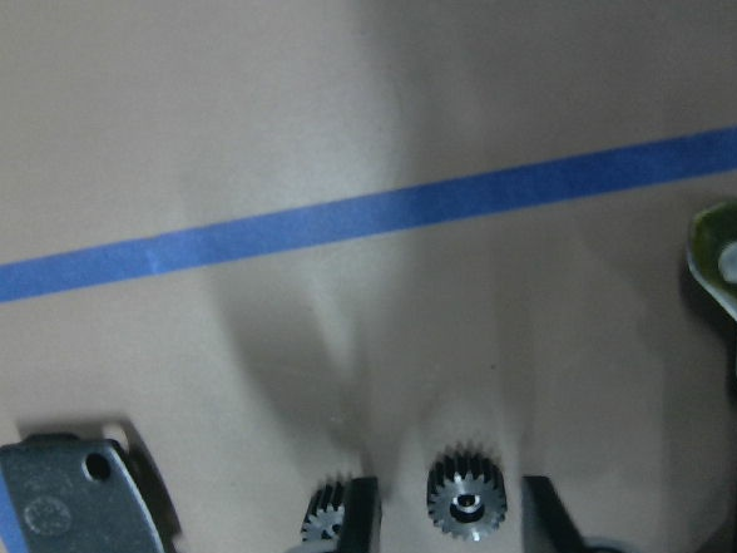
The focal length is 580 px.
The separation between the fingertips and the bearing gear near [466, 498] measures 0.006 m.
